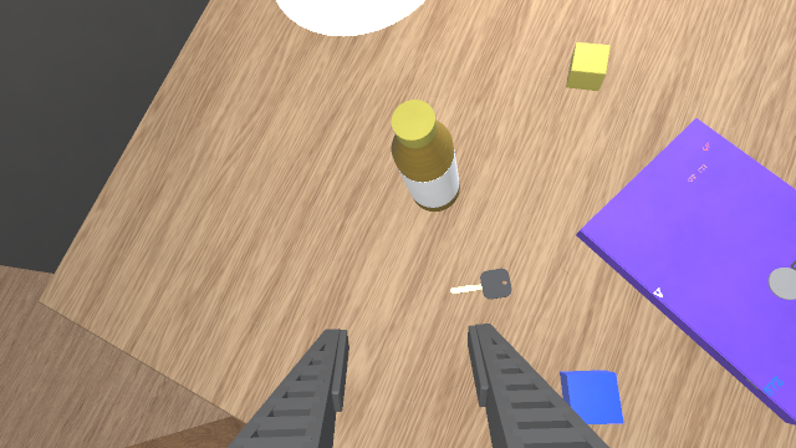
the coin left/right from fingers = 0.296 meters right.
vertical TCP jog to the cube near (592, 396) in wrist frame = 0.192 meters down.
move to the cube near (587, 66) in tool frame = 0.173 meters right, 0.008 meters up and 0.332 meters forward.
